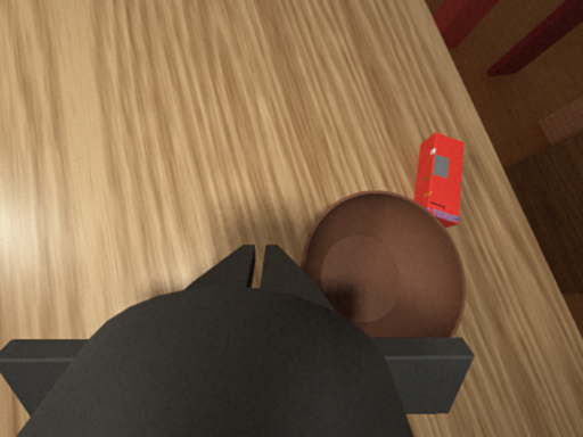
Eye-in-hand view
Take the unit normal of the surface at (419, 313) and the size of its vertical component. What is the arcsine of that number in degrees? 37 deg
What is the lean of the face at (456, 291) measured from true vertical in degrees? 8 deg
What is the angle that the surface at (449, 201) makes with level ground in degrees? 0 deg
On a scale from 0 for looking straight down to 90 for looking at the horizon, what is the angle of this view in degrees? 19 deg
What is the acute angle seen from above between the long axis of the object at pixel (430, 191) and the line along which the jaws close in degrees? 76 deg
